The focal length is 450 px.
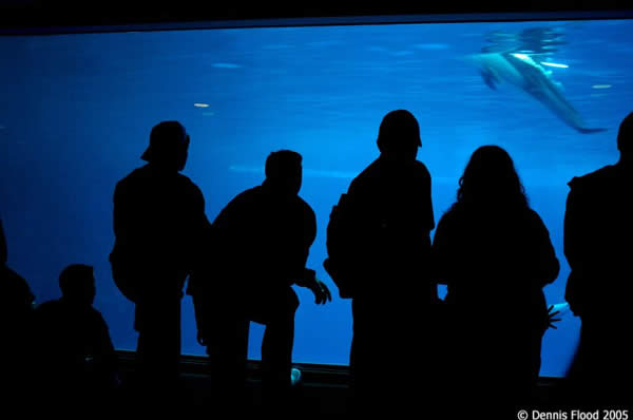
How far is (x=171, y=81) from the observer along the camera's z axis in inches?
1166

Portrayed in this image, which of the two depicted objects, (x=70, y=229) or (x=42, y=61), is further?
(x=70, y=229)

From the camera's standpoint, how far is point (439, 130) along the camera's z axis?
27.1 meters

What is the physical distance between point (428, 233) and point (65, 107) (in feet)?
167

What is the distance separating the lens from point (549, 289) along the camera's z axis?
54.4 m

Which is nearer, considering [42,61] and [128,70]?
[128,70]

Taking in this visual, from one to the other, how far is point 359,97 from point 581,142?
11.3m

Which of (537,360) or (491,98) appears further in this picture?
(491,98)

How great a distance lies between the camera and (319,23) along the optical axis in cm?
454

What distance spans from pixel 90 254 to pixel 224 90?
3954 cm

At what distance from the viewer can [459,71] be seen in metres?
17.2

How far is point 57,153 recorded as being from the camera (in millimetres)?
75500

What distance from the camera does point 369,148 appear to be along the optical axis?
156 feet

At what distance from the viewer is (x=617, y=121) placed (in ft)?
66.2

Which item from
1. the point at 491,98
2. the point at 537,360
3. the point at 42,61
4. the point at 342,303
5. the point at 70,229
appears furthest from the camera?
the point at 342,303

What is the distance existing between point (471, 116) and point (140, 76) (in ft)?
56.8

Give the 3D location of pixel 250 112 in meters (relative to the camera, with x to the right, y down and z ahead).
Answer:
(-5.32, -7.88, 36.19)

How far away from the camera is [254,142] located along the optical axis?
4891 centimetres

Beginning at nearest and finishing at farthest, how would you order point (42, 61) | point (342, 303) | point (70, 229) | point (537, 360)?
1. point (537, 360)
2. point (42, 61)
3. point (70, 229)
4. point (342, 303)

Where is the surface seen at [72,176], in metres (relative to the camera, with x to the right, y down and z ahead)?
(-38.92, -5.30, 71.44)

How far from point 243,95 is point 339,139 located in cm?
1153

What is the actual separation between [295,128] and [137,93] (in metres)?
11.1

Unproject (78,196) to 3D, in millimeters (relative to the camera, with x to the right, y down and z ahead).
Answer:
(-35489, -1967, 66875)
